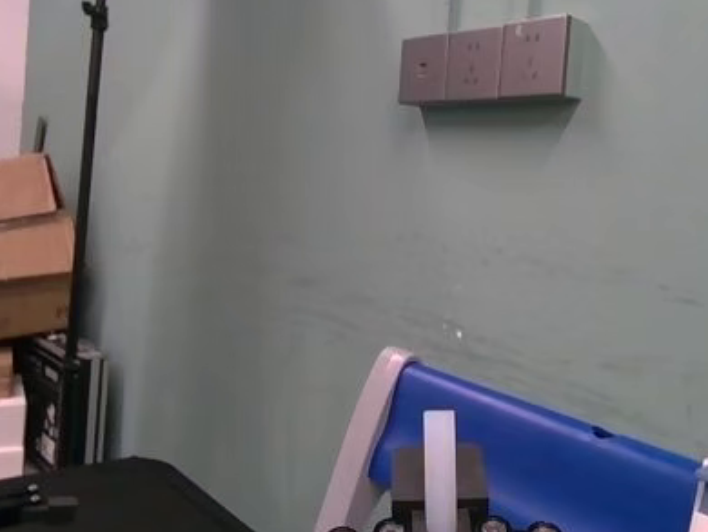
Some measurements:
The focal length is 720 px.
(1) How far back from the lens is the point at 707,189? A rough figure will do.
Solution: Roughly 2 ft.
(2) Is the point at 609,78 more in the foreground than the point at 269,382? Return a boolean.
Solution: True
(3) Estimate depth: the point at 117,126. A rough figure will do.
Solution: Roughly 6 ft.
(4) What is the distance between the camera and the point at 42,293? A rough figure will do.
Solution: Roughly 6 ft.
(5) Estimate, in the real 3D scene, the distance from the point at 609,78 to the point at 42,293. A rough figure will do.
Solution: Roughly 5 ft.
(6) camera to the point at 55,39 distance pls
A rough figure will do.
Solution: Roughly 8 ft.
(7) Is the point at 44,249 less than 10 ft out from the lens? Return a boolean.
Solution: True
